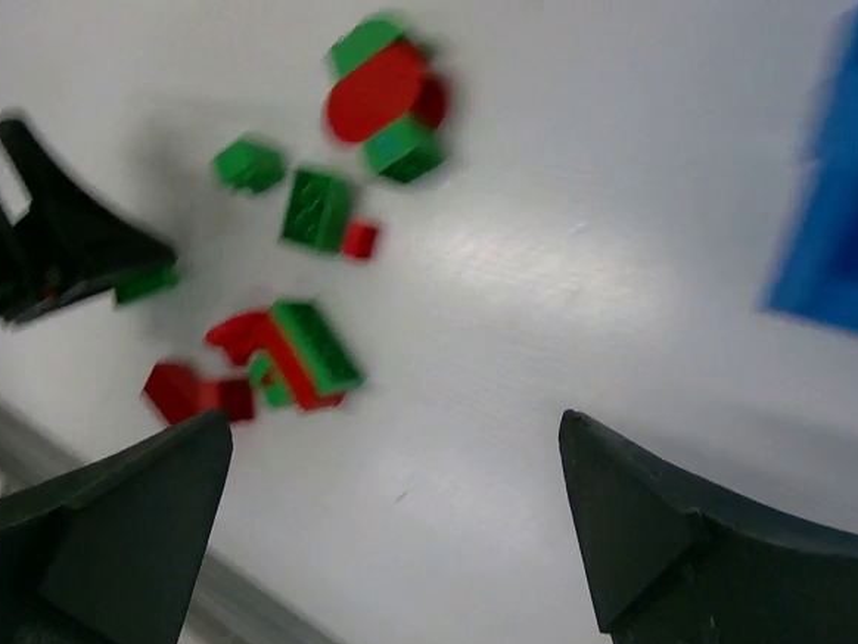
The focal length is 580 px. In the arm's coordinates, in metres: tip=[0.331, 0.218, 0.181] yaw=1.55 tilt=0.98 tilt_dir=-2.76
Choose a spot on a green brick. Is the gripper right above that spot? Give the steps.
Green brick: pixel (308, 332)
Spot straight below the gripper: (569, 387)
Error right in the picture ≈ -0.150 m
Error up in the picture ≈ 0.029 m
Picture right, in the arm's axes = (cos(yaw), sin(yaw)) = (cos(1.55), sin(1.55)) = (0.021, 1.000)
Picture up, in the arm's axes = (-sin(yaw), cos(yaw)) = (-1.000, 0.021)
Move = error right * picture right + error up * picture up = -0.150 * (0.021, 1.000) + 0.029 * (-1.000, 0.021) = (-0.032, -0.149) m
Goal = tip + move = (0.331, 0.218) + (-0.032, -0.149) = (0.299, 0.069) m
Length of the move = sqrt((-0.032)^2 + (-0.149)^2) = 0.152 m
Lined up (within 0.02 m)? 0.152 >= 0.02, so no
